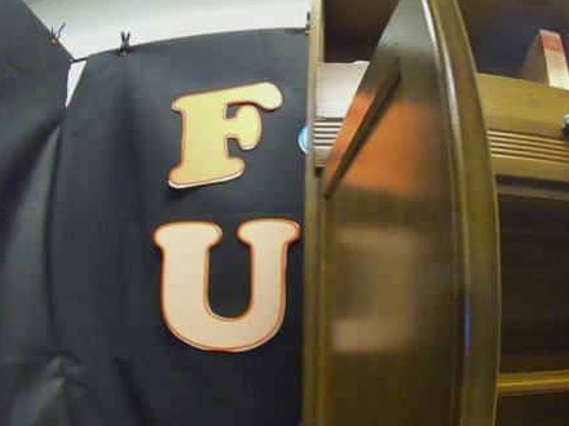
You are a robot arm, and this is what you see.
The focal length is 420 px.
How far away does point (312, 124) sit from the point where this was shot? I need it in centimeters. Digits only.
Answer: 42.8
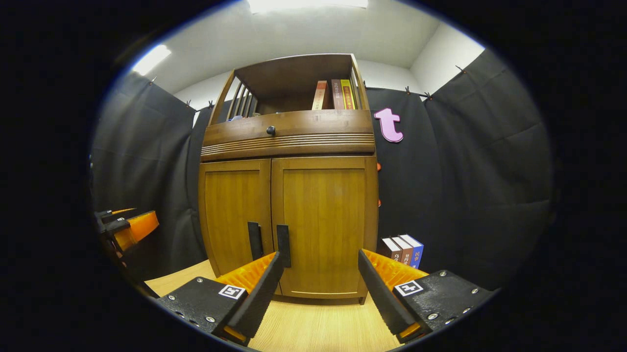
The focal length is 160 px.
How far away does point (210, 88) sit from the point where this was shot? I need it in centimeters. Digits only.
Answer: 113.2
